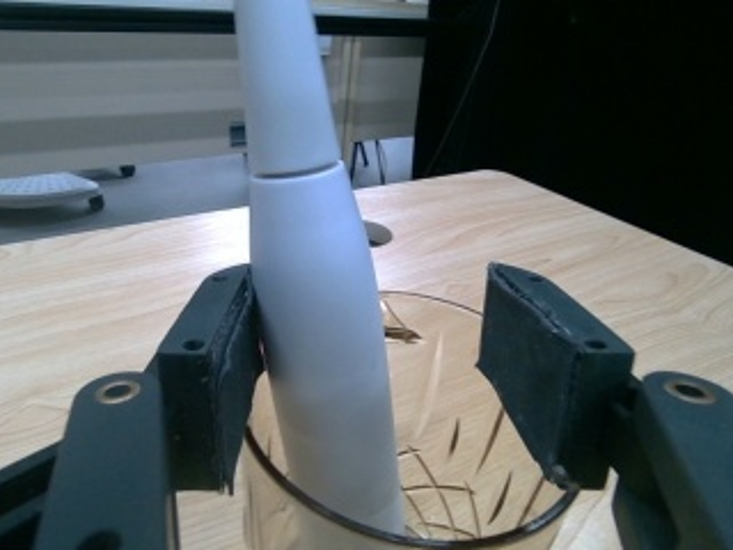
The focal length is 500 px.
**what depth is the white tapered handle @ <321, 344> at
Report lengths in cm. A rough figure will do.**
In this image, the depth of the white tapered handle @ <321, 344> is roughly 9 cm.

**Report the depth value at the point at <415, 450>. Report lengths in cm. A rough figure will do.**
In camera coordinates, the point at <415, 450> has a depth of 17 cm.

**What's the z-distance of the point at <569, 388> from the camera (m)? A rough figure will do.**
Relative to the camera, the point at <569, 388> sits at a depth of 0.08 m.

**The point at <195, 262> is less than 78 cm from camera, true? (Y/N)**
Y.

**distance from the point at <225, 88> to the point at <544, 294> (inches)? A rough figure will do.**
The distance separating the point at <225, 88> and the point at <544, 294> is roughly 53 in.

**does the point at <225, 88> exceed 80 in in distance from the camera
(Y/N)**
N.

